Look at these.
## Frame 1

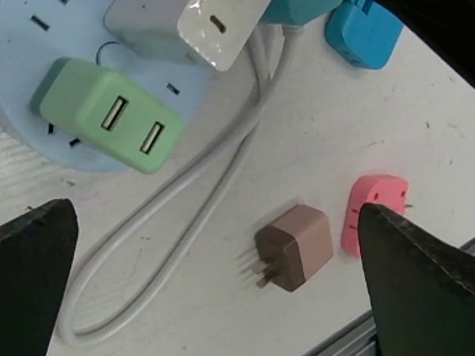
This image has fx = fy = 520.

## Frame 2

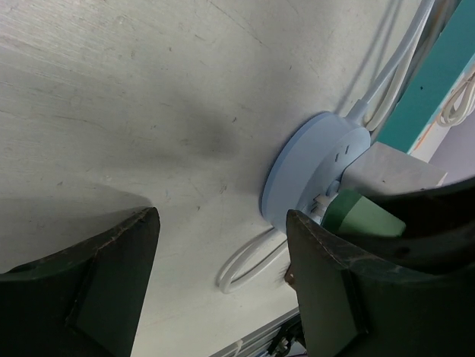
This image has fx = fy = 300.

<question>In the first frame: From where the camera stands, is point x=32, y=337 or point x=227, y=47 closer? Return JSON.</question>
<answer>{"estimate": "point x=32, y=337"}</answer>
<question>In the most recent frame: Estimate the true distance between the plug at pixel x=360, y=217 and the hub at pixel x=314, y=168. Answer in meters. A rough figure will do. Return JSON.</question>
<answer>{"estimate_m": 0.04}</answer>
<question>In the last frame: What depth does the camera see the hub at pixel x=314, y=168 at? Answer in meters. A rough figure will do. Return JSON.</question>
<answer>{"estimate_m": 0.20}</answer>
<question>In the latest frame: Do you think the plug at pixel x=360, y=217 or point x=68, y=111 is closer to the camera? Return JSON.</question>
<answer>{"estimate": "point x=68, y=111"}</answer>
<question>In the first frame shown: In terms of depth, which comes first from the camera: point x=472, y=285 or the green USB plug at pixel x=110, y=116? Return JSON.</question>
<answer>{"estimate": "point x=472, y=285"}</answer>
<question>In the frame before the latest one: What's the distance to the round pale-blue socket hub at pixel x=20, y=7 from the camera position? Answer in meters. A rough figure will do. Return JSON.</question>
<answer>{"estimate_m": 0.19}</answer>
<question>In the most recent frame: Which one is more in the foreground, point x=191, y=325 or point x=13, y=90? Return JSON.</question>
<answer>{"estimate": "point x=13, y=90"}</answer>
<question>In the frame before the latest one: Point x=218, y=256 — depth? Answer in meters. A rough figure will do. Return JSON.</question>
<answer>{"estimate_m": 0.33}</answer>
